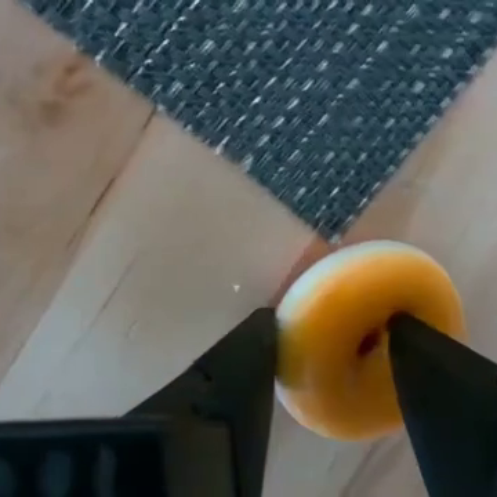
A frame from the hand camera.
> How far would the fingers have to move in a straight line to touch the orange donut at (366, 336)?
Looks like 0.7 cm.
